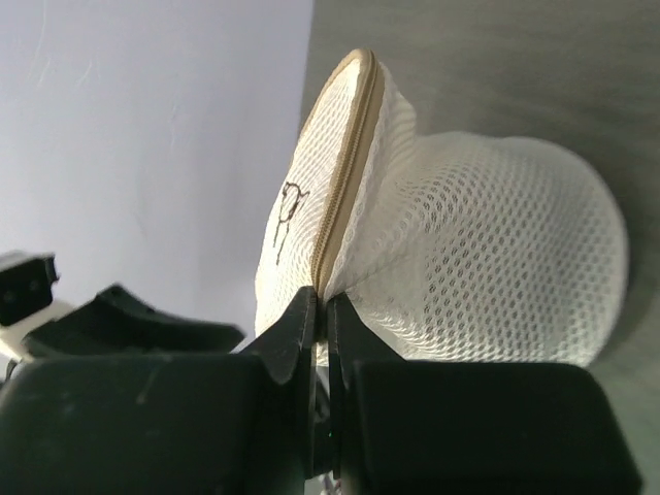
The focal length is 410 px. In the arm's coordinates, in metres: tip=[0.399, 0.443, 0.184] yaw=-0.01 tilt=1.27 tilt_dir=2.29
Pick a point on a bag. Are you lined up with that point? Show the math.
Bag: pixel (475, 248)
Where the gripper would land if lowered straight down: (594, 272)
Offset right in the picture ≈ 0.014 m (measured parallel to the ground, though from here the point appears left of the landing spot)
Offset up in the picture ≈ 0.017 m
Picture right, in the arm's axes = (cos(yaw), sin(yaw)) = (cos(-0.01), sin(-0.01)) = (1.000, -0.010)
Picture up, in the arm's axes = (-sin(yaw), cos(yaw)) = (0.010, 1.000)
Move = offset right × picture right + offset up × picture up = 0.014 × (1.000, -0.010) + 0.017 × (0.010, 1.000) = (0.014, 0.017) m
Target = tip + move = (0.399, 0.443) + (0.014, 0.017) = (0.413, 0.460) m
Distance to move = √(0.014² + 0.017²) = 0.022 m
Lined up (within 0.02 m)? 0.022 ≥ 0.02, so no
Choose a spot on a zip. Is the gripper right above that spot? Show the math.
Zip: pixel (347, 175)
Where the gripper would land if lowered straight down: (594, 272)
Offset right in the picture ≈ 0.016 m (measured parallel to the ground, though from here the point appears left of the landing spot)
Offset up in the picture ≈ 0.042 m
Picture right, in the arm's axes = (cos(yaw), sin(yaw)) = (cos(-0.01), sin(-0.01)) = (1.000, -0.010)
Picture up, in the arm's axes = (-sin(yaw), cos(yaw)) = (0.010, 1.000)
Move = offset right × picture right + offset up × picture up = 0.016 × (1.000, -0.010) + 0.042 × (0.010, 1.000) = (0.016, 0.042) m
Target = tip + move = (0.399, 0.443) + (0.016, 0.042) = (0.415, 0.485) m
Distance to move = √(0.016² + 0.042²) = 0.045 m
Lined up (within 0.02 m)? 0.045 ≥ 0.02, so no
